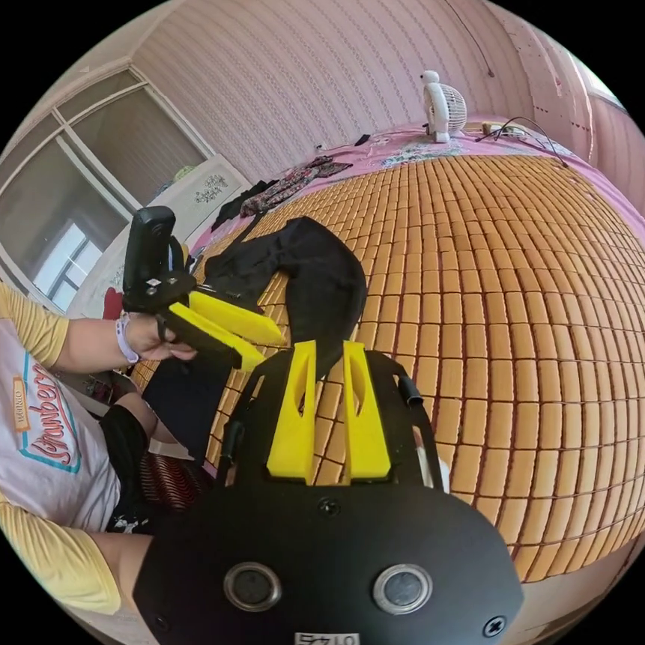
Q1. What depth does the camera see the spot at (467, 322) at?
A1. About 18.5 centimetres from the camera.

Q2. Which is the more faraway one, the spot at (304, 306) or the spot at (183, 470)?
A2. The spot at (183, 470) is further.

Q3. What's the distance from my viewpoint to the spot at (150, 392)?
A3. The spot at (150, 392) sits about 46.3 centimetres away.

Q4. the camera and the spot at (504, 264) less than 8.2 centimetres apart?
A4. nope

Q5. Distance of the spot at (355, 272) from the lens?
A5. Roughly 30.0 centimetres from the viewpoint.

